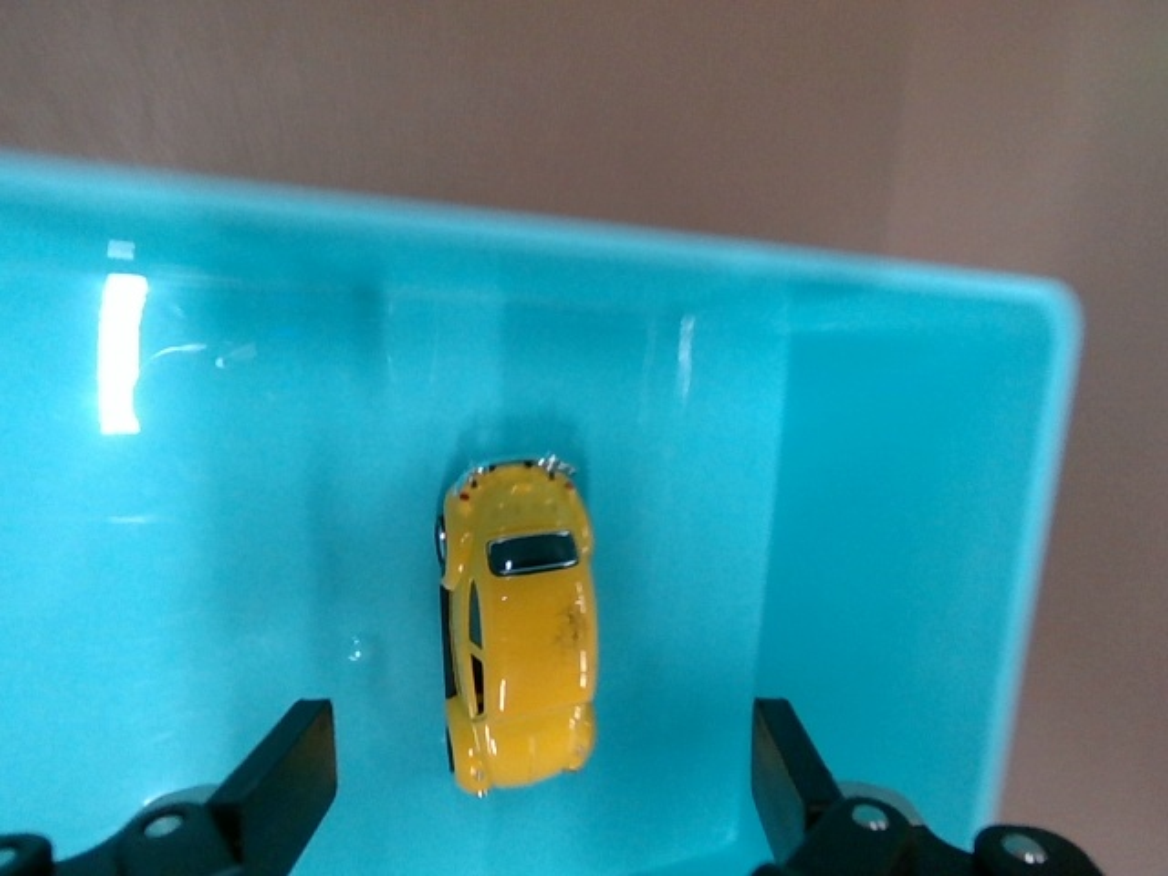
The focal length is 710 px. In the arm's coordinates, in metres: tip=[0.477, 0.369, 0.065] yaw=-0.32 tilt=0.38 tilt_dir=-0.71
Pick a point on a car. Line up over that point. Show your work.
Car: pixel (521, 646)
Where the gripper would land: (512, 650)
Offset right in the image: about 0.002 m
Offset up in the image: about 0.001 m
Image right, in the arm's axes = (cos(yaw), sin(yaw)) = (cos(-0.32), sin(-0.32)) = (0.949, -0.315)
Image up, in the arm's axes = (-sin(yaw), cos(yaw)) = (0.315, 0.949)
Move = offset right * image right + offset up * image up = 0.002 * (0.949, -0.315) + 0.001 * (0.315, 0.949) = (0.002, 0.000) m
Goal = tip + move = (0.477, 0.369) + (0.002, 0.000) = (0.479, 0.369) m
Distance to move = sqrt(0.002^2 + 0.000^2) = 0.002 m
Lined up to begin with (within 0.02 m)? 0.002 < 0.02, so yes
